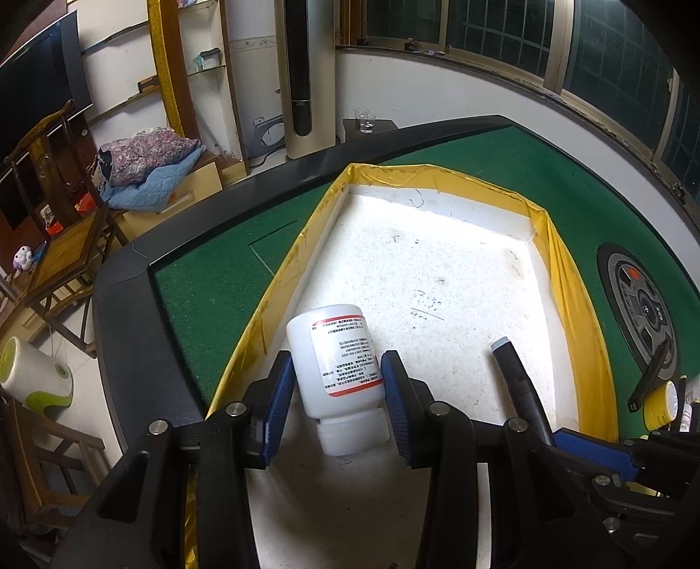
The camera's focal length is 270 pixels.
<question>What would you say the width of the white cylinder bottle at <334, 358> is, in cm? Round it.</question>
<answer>3 cm.</answer>
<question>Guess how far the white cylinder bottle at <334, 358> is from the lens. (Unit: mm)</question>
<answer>100 mm.</answer>
